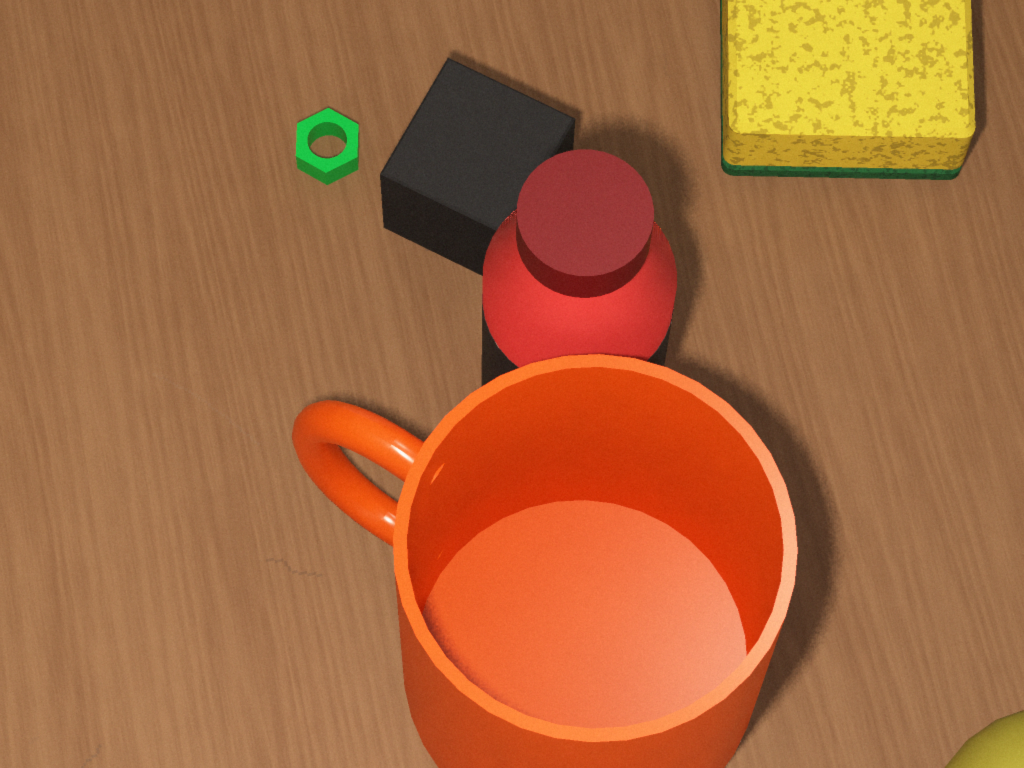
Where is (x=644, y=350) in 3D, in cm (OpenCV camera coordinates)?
(3.0, -0.8, 72.5)

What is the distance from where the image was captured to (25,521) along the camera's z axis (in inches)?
31.41

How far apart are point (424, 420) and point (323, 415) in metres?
0.090

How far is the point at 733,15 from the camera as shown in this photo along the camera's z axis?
2.674 ft

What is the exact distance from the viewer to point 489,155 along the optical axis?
79.3cm

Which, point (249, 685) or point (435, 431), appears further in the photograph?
point (249, 685)

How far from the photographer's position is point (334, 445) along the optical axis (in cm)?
75.0

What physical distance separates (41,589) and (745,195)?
0.684ft

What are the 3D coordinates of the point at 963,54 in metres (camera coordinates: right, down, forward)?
(0.116, -0.084, 0.811)

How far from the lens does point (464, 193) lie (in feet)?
2.591

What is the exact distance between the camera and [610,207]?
2.270 ft

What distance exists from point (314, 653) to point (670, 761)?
0.379 feet

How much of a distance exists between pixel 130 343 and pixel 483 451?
12.4cm

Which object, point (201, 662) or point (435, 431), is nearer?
point (435, 431)

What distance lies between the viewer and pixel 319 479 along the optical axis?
29.85 inches

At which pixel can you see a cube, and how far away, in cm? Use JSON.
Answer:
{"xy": [467, 162], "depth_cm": 79.3}

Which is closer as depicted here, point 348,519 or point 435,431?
point 435,431

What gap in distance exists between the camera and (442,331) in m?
0.816
